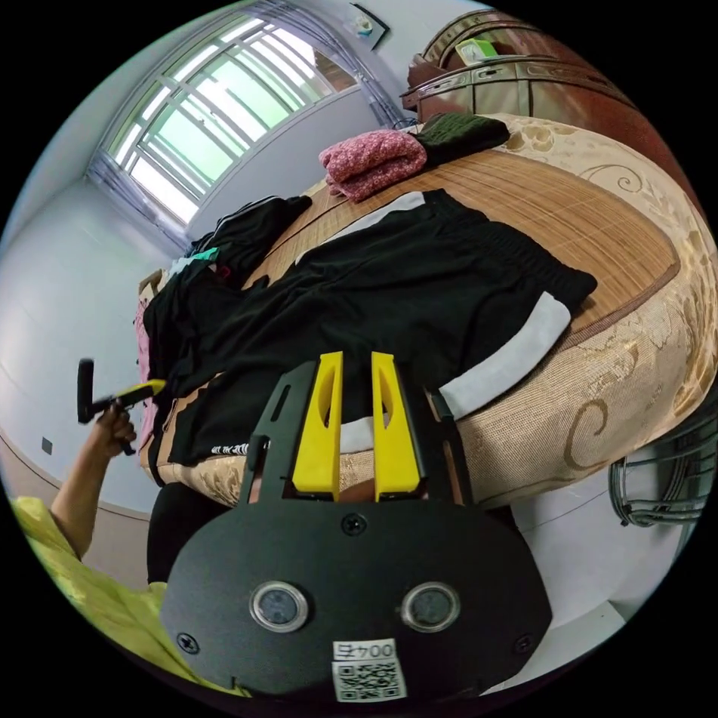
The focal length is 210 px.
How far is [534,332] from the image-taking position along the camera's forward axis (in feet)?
0.469

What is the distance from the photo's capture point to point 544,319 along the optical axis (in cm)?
14.0

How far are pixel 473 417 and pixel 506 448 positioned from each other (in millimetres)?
43

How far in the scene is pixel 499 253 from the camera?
20.3cm

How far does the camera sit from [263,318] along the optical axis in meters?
0.449

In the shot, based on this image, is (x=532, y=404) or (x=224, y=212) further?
(x=224, y=212)

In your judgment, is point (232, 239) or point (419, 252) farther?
point (232, 239)

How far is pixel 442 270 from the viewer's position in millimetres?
232

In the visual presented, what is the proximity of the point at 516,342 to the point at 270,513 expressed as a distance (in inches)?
7.84

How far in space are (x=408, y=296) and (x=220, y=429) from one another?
1.407 ft

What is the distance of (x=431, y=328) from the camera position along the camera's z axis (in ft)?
0.672

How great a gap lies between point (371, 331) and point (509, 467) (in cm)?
21.2

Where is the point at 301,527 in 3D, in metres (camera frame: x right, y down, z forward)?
(-0.015, 0.043, 0.042)

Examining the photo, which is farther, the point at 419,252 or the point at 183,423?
the point at 183,423

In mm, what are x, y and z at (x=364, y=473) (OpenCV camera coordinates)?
(5, 120, 200)

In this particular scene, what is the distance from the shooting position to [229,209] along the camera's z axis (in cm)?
193.5

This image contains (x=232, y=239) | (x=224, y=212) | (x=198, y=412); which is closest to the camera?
(x=198, y=412)

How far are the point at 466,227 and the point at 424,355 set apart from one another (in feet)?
0.751

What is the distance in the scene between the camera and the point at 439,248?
252 mm

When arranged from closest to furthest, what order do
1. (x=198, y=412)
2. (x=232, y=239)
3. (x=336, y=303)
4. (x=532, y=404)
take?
(x=532, y=404)
(x=336, y=303)
(x=198, y=412)
(x=232, y=239)

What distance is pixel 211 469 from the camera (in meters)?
0.341

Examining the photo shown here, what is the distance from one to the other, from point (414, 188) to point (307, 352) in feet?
1.853

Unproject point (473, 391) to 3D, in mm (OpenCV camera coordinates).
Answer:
(95, 26, 156)
